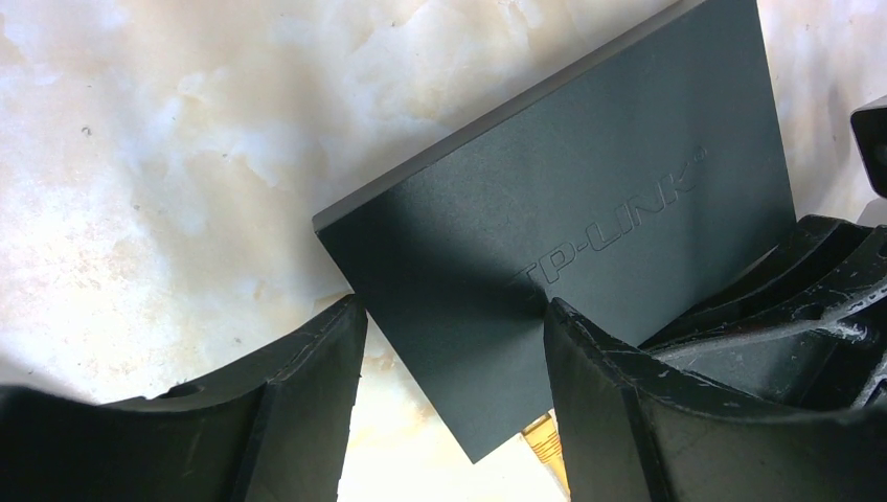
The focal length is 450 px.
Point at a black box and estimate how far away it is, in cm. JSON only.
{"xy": [601, 199], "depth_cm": 14.7}
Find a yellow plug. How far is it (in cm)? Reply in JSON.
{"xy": [540, 433], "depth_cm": 17.9}
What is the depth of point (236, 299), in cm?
14.4
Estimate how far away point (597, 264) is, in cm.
15.3
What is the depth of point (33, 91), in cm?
11.5
